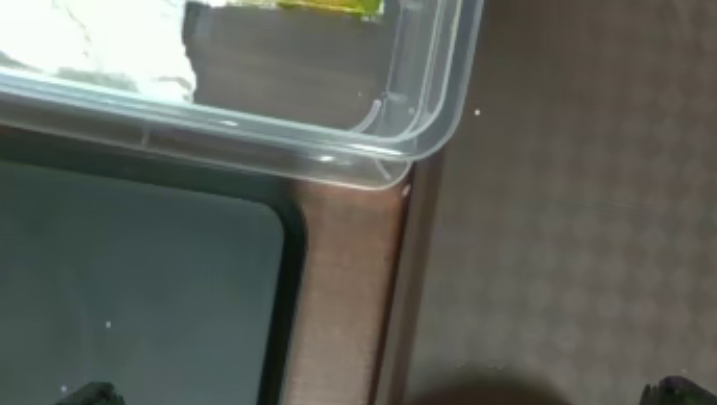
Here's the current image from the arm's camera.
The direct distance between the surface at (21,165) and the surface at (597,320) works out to 0.274 m.
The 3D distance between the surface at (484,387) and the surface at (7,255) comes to 0.222 m.
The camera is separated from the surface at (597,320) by 0.322 m.
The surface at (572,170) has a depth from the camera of 0.326 m.
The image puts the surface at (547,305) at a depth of 0.320 m.
